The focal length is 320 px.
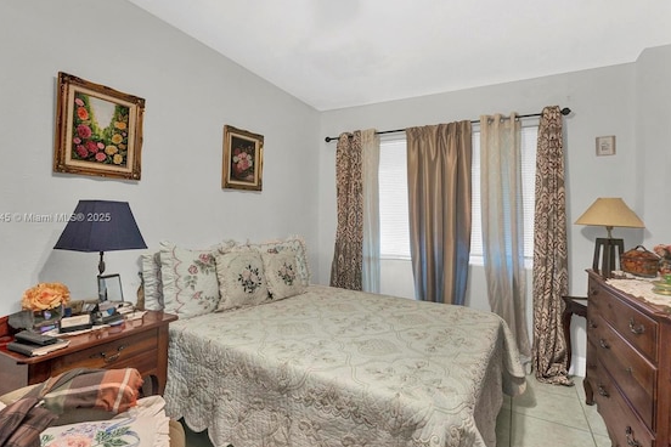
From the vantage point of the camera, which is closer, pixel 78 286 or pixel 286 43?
pixel 78 286

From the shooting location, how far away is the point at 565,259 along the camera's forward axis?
2.69 m

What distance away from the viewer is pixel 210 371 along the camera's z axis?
5.68 ft

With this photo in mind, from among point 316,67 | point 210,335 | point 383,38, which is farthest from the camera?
point 316,67

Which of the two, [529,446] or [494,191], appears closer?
[529,446]

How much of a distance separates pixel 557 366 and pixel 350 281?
1.97 meters

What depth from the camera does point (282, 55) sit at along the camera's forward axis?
262 cm

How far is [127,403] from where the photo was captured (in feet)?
3.99

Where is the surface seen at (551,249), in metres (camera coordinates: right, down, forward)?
(1.82, 0.22, 2.68)

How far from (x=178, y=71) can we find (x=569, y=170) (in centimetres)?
325

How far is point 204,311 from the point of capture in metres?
2.16

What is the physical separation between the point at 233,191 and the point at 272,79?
3.84 feet

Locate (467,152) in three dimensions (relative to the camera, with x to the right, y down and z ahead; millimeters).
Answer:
(1255, -674, 3028)

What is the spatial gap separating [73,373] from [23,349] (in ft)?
1.01

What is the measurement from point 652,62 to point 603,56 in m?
0.31

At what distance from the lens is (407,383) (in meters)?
1.27

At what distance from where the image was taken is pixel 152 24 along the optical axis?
2.17m

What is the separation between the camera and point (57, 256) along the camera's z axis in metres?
1.77

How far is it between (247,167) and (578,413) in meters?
3.12

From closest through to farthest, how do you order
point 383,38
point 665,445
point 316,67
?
point 665,445 → point 383,38 → point 316,67

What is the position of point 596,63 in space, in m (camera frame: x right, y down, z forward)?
(2.15, -1.31, 2.58)

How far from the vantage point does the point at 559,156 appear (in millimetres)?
2666

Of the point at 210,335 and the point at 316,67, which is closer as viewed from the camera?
the point at 210,335
